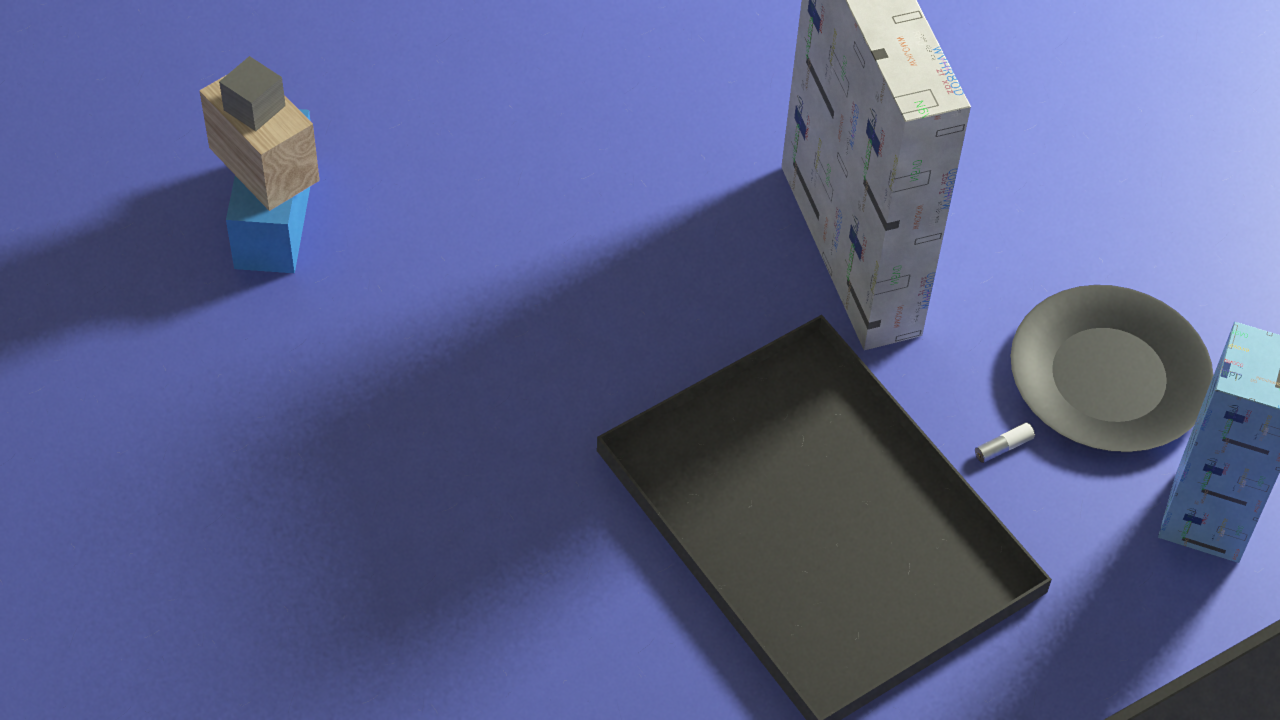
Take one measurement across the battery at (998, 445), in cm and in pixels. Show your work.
True span ≈ 5.4 cm
Edge pixels: (976, 456), (1032, 429)
Span in pixels = sqrt((1032 - 976)^2 + (456 - 429)^2) = 62 px
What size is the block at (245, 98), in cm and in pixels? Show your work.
True span ≈ 5.1 cm
Edge pixels: (229, 113), (275, 73)
Span in pixels = sqrt((275 - 229)^2 + (113 - 73)^2) = 61 px
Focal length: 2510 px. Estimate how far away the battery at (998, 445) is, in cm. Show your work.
Depth = focal length * true span / span in pixels = 2510 * 5.4 / 62 = 218.6 cm
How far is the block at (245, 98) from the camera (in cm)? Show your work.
Depth = focal length * true span / span in pixels = 2510 * 5.1 / 61 = 209.9 cm
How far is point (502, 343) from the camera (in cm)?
211.0
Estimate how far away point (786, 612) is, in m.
1.968
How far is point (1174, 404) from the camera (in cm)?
208.4
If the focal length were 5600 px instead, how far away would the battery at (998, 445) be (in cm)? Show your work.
Depth = focal length * true span / span in pixels = 5600 * 5.4 / 62 = 487.7 cm
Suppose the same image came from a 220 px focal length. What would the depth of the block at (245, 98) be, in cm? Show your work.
Depth = focal length * true span / span in pixels = 220 * 5.1 / 61 = 18.4 cm
